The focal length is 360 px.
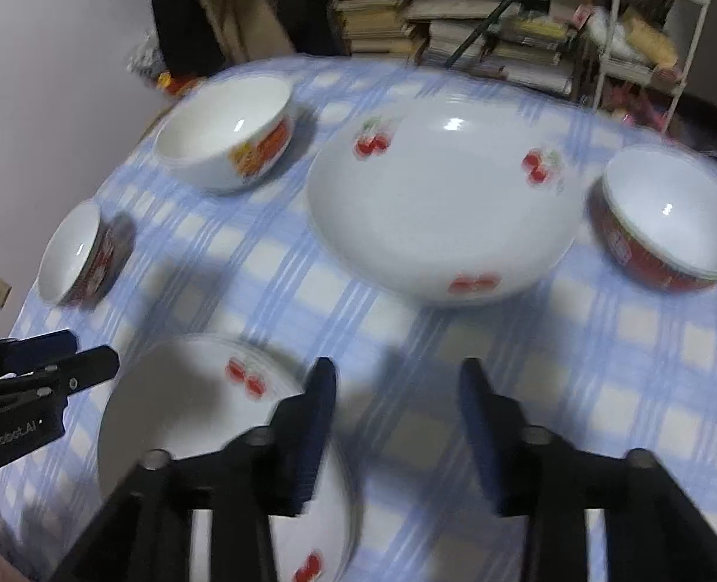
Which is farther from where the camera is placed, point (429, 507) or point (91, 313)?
point (91, 313)

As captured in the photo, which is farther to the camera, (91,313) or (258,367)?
(91,313)

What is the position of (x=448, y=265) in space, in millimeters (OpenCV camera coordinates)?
(57, -16, 224)

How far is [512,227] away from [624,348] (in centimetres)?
11.0

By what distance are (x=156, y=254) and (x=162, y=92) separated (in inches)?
43.35

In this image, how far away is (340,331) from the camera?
22.1 centimetres

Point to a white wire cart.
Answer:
(656,15)

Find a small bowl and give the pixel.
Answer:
[76, 255]

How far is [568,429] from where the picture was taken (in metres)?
0.164

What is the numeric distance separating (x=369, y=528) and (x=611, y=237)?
0.220 meters

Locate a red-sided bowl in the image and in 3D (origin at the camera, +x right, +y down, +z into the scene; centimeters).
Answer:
(675, 220), at (22.4, -4.9, 18.0)

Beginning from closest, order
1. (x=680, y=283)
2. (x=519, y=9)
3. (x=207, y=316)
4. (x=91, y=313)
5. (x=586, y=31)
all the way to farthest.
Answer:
(x=680, y=283), (x=207, y=316), (x=91, y=313), (x=586, y=31), (x=519, y=9)

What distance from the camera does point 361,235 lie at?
0.246 metres

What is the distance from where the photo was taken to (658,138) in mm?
239

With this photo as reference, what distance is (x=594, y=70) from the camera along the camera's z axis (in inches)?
27.16

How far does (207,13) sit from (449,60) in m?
0.702

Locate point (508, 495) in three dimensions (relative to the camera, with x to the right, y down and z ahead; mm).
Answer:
(30, 44, 63)

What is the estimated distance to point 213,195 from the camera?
1.015ft

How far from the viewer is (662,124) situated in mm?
692

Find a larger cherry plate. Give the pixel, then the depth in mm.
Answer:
(439, 203), 247 mm

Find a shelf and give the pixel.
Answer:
(458,22)

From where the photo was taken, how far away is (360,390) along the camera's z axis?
20.2cm
